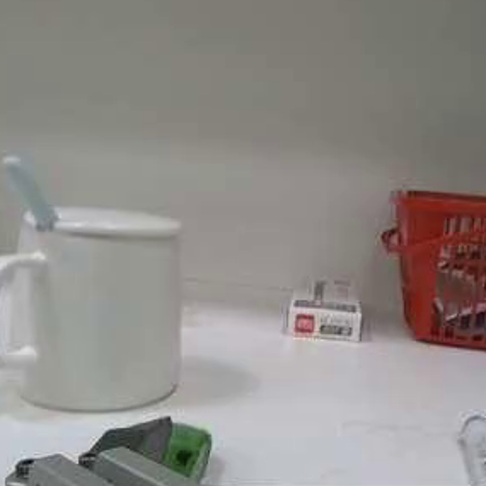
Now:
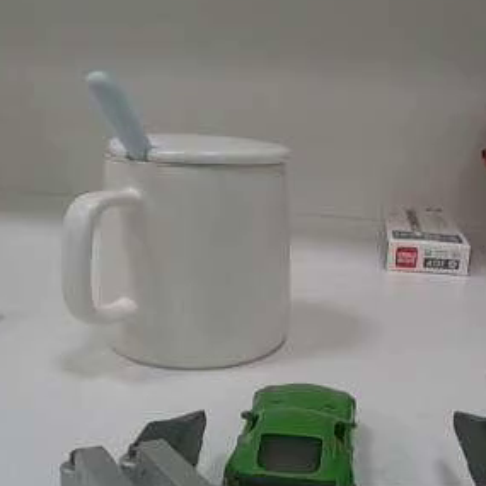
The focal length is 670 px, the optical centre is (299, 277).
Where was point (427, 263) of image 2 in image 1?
[323, 329]
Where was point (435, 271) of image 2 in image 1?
[330, 337]
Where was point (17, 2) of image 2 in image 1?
out of view
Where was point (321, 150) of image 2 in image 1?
[243, 226]
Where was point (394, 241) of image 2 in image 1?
[295, 309]
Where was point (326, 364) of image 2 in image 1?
[207, 411]
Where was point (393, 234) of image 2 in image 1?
[295, 303]
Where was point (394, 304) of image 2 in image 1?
[285, 364]
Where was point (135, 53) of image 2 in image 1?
[76, 131]
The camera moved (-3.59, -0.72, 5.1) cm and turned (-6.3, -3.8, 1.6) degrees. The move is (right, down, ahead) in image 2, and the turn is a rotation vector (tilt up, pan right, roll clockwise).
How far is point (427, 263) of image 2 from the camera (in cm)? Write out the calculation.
Match in image 1: (323, 329)
Lens distortion: small
Without the rotation = (323, 329) rotated by (6.3, 3.8, -1.6) degrees = (368, 254)
Disparity in x = 368 - 427 = -59 px
Pixels from centre = 368 - 299 = 69 px
Depth = (focal length × move right - pixels from centre × move ahead) / disparity = (670 × (-3.59) - 69 × 5.1) / (-59) = (-2405.3 - 351.9) / (-59) = -2757.2 / (-59) = 46.7 cm
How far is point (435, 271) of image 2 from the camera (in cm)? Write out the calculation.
Match in image 1: (330, 337)
Lens distortion: small
Without the rotation = (330, 337) rotated by (6.3, 3.8, -1.6) degrees = (375, 262)
Disparity in x = 375 - 435 = -60 px
Pixels from centre = 375 - 299 = 76 px
Depth = (focal length × move right - pixels from centre × move ahead) / disparity = (670 × (-3.59) - 76 × 5.1) / (-60) = (-2405.3 - 387.6) / (-60) = -2792.9 / (-60) = 46.5 cm
